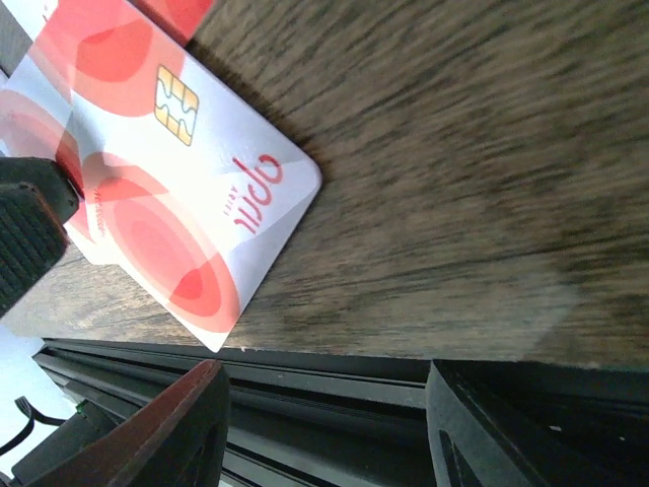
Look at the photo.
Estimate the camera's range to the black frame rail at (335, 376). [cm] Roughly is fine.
~12 centimeters
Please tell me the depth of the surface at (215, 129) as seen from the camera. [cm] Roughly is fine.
~6 centimeters
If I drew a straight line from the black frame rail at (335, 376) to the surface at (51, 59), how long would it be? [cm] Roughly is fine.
~11 centimeters
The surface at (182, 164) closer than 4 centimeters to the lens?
No
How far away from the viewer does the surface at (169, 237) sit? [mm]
~93 millimeters
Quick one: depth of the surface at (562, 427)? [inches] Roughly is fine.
~3 inches
